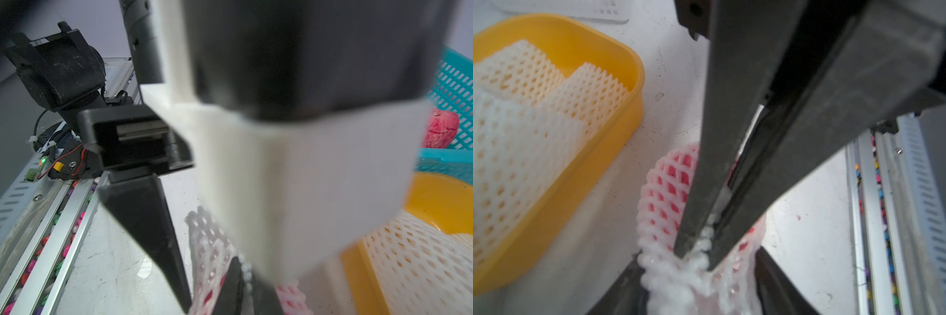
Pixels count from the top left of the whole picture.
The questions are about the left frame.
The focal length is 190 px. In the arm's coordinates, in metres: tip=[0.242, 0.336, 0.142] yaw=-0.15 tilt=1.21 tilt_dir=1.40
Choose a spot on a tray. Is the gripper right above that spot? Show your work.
Tray: pixel (455, 199)
Spot straight below the gripper: (236, 304)
Gap right in the image ≈ 0.245 m
Gap up in the image ≈ 0.088 m
Image right, in the arm's axes = (cos(yaw), sin(yaw)) = (cos(-0.15), sin(-0.15)) = (0.989, -0.149)
Image up, in the arm's axes = (-sin(yaw), cos(yaw)) = (0.149, 0.989)
Move = gap right · image right + gap up · image up = 0.245 · (0.989, -0.149) + 0.088 · (0.149, 0.989) = (0.255, 0.051) m
New position = tip + move = (0.242, 0.336) + (0.255, 0.051) = (0.497, 0.387) m
Distance to move = √(0.255² + 0.051²) = 0.260 m
Lined up (within 0.02 m)? 0.260 ≥ 0.02, so no
